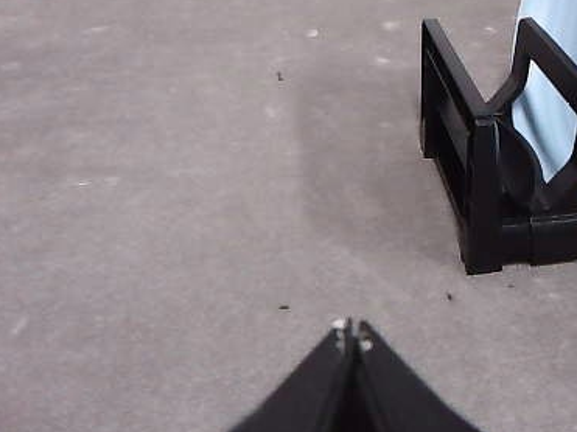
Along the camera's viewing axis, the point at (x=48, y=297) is 0.34 meters out.
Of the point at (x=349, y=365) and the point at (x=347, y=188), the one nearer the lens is the point at (x=349, y=365).
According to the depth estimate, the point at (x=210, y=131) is 0.45 meters from the camera.
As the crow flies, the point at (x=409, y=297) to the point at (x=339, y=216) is 0.07 meters.
